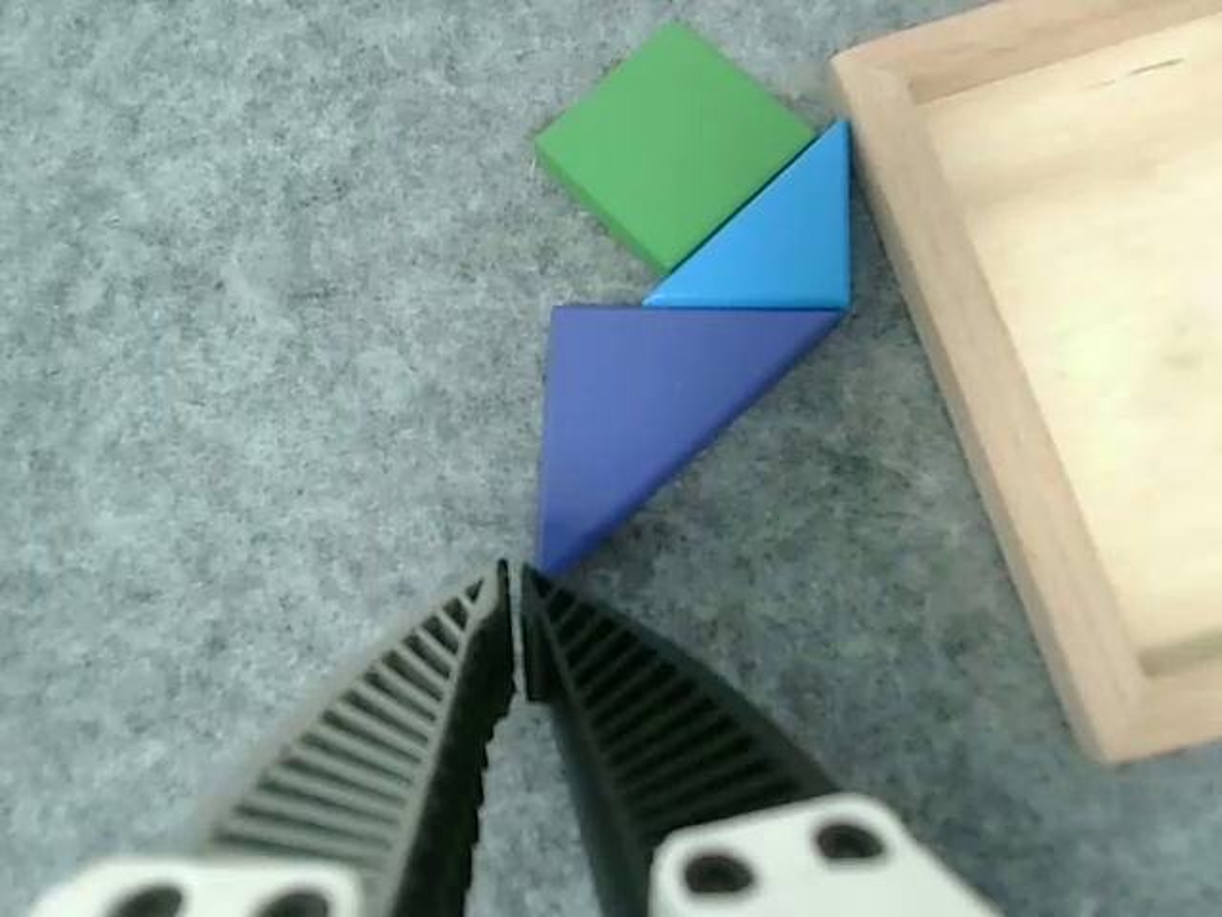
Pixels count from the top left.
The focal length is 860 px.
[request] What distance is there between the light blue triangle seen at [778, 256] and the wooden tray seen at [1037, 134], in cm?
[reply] 5.1 cm
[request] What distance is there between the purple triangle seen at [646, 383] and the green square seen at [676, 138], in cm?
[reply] 4.4 cm
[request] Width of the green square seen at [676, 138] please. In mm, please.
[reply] 35 mm
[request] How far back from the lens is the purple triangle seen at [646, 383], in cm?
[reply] 14.0 cm
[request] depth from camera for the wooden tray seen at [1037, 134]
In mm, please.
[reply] 148 mm
